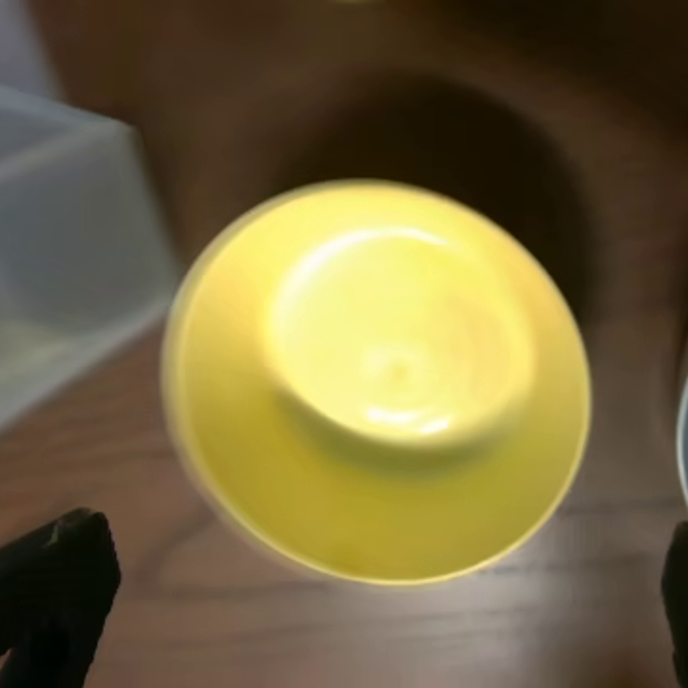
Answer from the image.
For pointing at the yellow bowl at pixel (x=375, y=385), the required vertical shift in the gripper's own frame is down.
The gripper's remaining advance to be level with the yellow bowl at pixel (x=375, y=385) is 0.120 meters.
